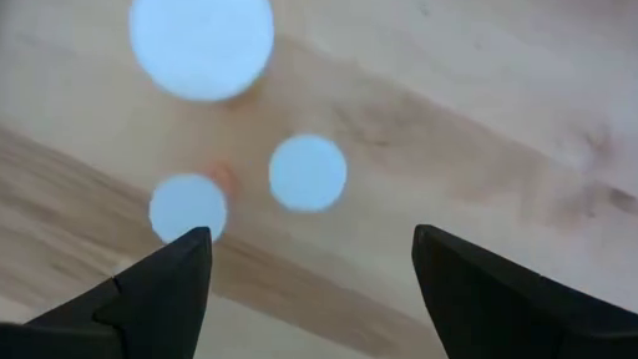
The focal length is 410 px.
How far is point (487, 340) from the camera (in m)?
0.074
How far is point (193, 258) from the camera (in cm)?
8.8
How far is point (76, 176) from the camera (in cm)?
20.1
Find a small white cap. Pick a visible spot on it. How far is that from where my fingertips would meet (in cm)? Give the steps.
Where the fingertips would meet: at (312, 245), depth ≈ 11.0 cm
Small white cap: at (190, 202), depth ≈ 13.9 cm
Forward = object depth - fingertip depth = 13.9 - 11.0 = 2.9 cm
Right of the fingertips ≈ -3.9 cm
Down from the fingertips ≈ -0.9 cm
Distance = √(forward² + right² + down²) = √(2.9² + (-3.9)² + (-0.9)²) = 4.9 cm
